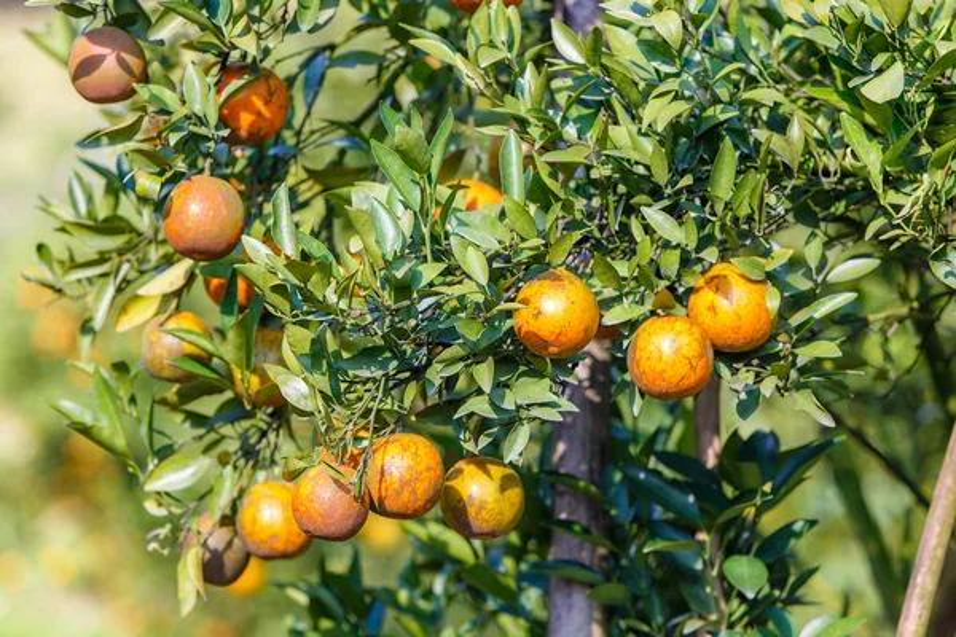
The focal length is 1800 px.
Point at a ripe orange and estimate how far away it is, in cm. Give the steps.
Location: (556, 314)
Opposite edges: (550, 357), (561, 269)
Span in pixels = √((561 - 550)² + (357 - 269)²) = 89 px
Physical span ≈ 6.1 cm
Depth = focal length × physical span / span in pixels = 1800 × 6.1 / 89 = 123.4 cm
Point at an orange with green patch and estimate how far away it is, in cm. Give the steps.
Location: (732, 309)
Opposite edges: (705, 273), (759, 346)
Span in pixels = √((759 - 705)² + (346 - 273)²) = 91 px
Physical span ≈ 6.6 cm
Depth = focal length × physical span / span in pixels = 1800 × 6.6 / 91 = 130.5 cm
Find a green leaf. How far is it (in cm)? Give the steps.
Location: (284, 223)
Opposite edges: (282, 182), (290, 257)
Span in pixels = √((290 - 282)² + (257 - 182)²) = 75 px
Physical span ≈ 5.4 cm
Depth = focal length × physical span / span in pixels = 1800 × 5.4 / 75 = 129.6 cm
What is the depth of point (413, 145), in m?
1.271
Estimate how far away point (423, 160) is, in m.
1.280
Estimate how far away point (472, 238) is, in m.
1.282
